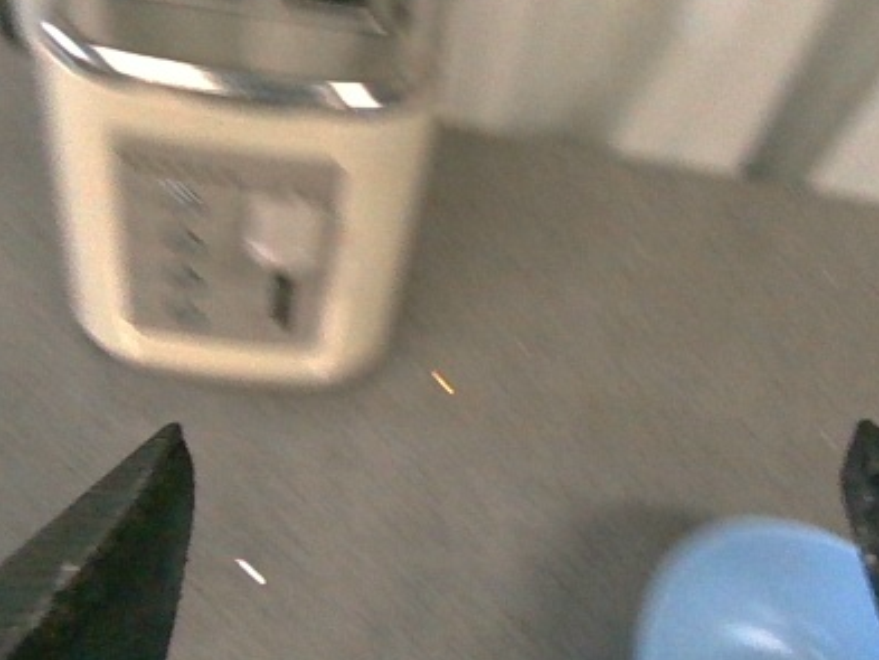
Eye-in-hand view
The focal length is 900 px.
Operator: How far does the toaster sit to either side of the jaws? Give it in metres. Reply in plain English.
Robot: Roughly 0.083 metres to the left for the toaster.
Operator: Measured only along the gripper's pointing direction, how far away from the fingertips is the toaster? Give it in metres. Reply in plain English.
Robot: That'd be 0.260 metres.
